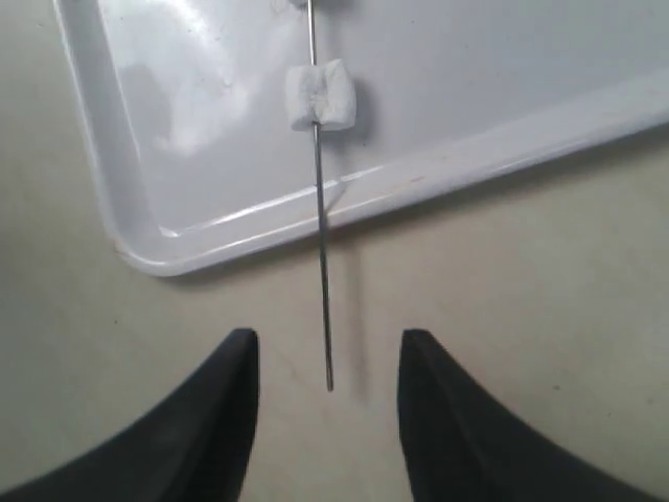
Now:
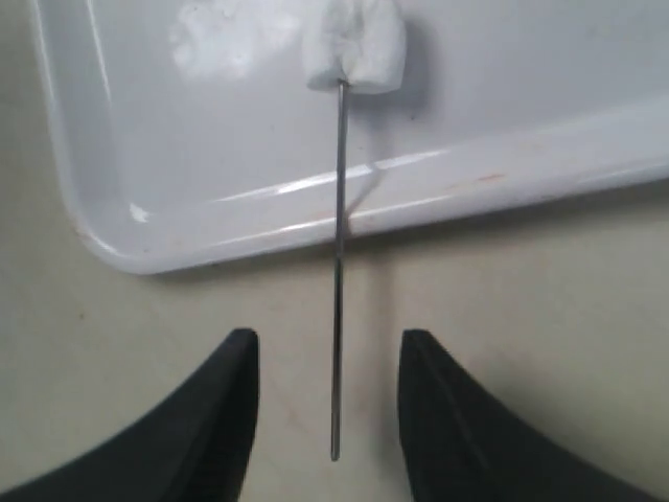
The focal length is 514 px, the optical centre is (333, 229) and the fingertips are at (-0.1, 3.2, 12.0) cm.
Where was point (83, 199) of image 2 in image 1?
[121, 224]
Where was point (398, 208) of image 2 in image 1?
[361, 205]
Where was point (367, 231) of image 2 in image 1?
[341, 223]
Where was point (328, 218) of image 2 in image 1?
[312, 217]
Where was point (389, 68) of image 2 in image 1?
[346, 112]
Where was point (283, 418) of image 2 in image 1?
[287, 376]
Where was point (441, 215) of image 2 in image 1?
[390, 206]
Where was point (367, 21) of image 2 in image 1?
[329, 83]
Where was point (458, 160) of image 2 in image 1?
[398, 169]
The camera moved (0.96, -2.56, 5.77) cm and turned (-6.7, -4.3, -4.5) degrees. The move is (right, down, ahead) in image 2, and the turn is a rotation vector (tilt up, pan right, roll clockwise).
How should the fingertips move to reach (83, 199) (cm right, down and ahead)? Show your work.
In image 1: (121, 224)
Lens distortion: small
Corrected for the turn = (121, 224) rotated by (6.7, 4.3, 4.5) degrees = (166, 150)
Shift in x = 166 - 83 = 83 px
Pixels from centre = 166 - 333 = -167 px
Depth = (focal length * move right - pixels from centre * move ahead) / shift = (514 * 0.96 - (-167) * 5.77) / 83 = (493.44 - (-963.59)) / 83 = 1457.03 / 83 = 17.6 cm
Right of the camera = (x - centre x) * depth / focal length = (83 - 333) * 17.6 / 514 = -8.6 cm
Down from the camera = (y - centre y) * depth / focal length = (199 - 229) * 17.6 / 514 = -1.0 cm
Offset = (right, down, depth) - fingertips = (-8.6, -1.0, 17.6) - (-0.1, 3.2, 12.0) = (-8.5, -4.2, 5.6) cm
Between the fingers? no
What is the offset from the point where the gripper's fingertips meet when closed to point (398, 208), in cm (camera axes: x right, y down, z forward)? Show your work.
In image 1: (361, 205)
Lens distortion: small
Corrected for the turn = (361, 205) rotated by (6.7, 4.3, 4.5) degrees = (405, 148)
Shift in y = 148 - 208 = -60 px
Pixels from centre = 148 - 229 = -81 px
Depth = (focal length * move down - pixels from centre * move ahead) / shift = (514 * (-2.56) - (-81) * 5.77) / (-60) = (-1315.84 - (-467.37)) / (-60) = -848.47 / (-60) = 14.1 cm
Right of the camera = (x - centre x) * depth / focal length = (398 - 333) * 14.1 / 514 = 1.8 cm
Down from the camera = (y - centre y) * depth / focal length = (208 - 229) * 14.1 / 514 = -0.6 cm
Offset = (right, down, depth) - fingertips = (1.8, -0.6, 14.1) - (-0.1, 3.2, 12.0) = (1.9, -3.8, 2.1) cm
Between the fingers? no
